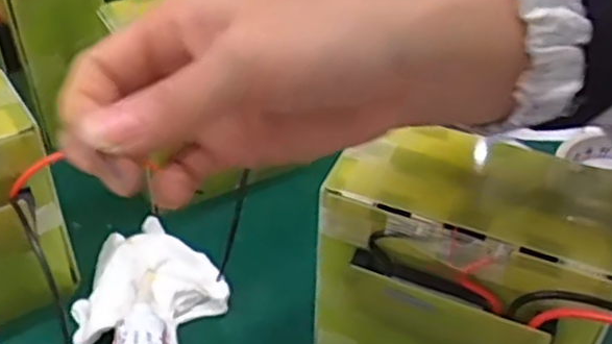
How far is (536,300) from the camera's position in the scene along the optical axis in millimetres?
341

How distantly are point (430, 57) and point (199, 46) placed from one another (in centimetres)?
7.1

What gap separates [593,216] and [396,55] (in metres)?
0.173

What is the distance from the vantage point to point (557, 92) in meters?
0.259

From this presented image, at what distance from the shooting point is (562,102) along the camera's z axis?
263 millimetres

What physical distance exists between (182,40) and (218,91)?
0.091 feet

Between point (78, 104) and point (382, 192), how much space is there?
17.7 centimetres

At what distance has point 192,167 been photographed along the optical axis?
260 millimetres

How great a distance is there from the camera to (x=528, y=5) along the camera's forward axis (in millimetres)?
249

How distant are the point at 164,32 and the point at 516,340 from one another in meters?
0.225

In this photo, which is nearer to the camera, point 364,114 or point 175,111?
point 175,111

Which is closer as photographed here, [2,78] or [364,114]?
[364,114]

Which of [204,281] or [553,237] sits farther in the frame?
[204,281]

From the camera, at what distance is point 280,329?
0.455 meters

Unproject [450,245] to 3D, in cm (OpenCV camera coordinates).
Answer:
(6.6, 3.4, 34.6)

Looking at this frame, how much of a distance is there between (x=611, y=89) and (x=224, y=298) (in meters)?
0.277

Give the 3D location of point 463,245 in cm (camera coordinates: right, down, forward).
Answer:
(7.2, 3.4, 34.4)

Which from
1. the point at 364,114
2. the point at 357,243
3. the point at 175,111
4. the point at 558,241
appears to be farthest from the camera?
the point at 357,243

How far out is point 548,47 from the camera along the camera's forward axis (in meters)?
0.251

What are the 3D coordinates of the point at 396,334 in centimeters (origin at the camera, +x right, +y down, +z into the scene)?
(4.7, 8.5, 38.6)

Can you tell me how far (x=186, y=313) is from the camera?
1.542 ft

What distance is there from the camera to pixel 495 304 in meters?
0.357

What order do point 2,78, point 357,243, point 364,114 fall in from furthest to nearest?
1. point 2,78
2. point 357,243
3. point 364,114
